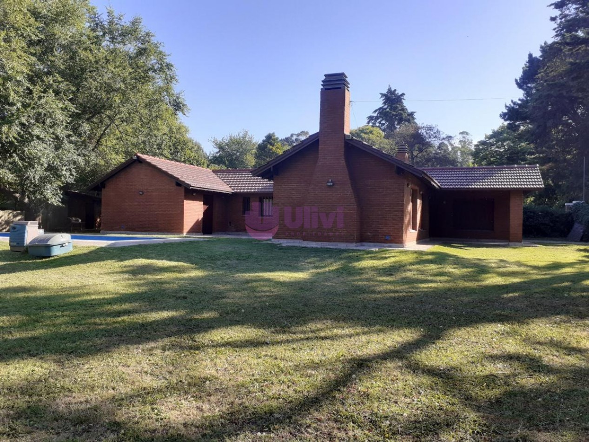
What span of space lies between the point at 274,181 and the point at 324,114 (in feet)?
11.3

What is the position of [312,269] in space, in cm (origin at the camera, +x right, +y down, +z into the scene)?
(49, 131, 1073)

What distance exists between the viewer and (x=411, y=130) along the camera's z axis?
45938 millimetres

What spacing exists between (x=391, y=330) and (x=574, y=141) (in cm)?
3471

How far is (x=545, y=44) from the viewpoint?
119ft

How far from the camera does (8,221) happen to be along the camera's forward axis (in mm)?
22703

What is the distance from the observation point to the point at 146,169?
21125 mm

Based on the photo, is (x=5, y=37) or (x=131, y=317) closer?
(x=131, y=317)

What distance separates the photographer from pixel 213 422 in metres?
2.94

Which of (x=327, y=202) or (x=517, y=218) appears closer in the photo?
(x=327, y=202)

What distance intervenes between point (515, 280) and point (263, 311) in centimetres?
637

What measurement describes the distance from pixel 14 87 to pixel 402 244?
700 inches

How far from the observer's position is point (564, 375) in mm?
3855

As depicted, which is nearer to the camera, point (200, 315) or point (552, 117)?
point (200, 315)

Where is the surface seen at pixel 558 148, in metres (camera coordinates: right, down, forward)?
(21.78, -5.96, 32.53)

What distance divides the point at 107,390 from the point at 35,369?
98cm

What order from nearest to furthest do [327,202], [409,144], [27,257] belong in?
[27,257], [327,202], [409,144]

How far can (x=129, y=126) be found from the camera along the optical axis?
27.9 meters

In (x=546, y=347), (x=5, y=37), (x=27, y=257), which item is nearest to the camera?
(x=546, y=347)

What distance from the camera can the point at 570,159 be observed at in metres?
33.0

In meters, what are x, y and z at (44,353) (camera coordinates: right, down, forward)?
(-2.69, 1.43, 4.25)

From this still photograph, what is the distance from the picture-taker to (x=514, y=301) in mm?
7008

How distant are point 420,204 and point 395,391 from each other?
16227 millimetres
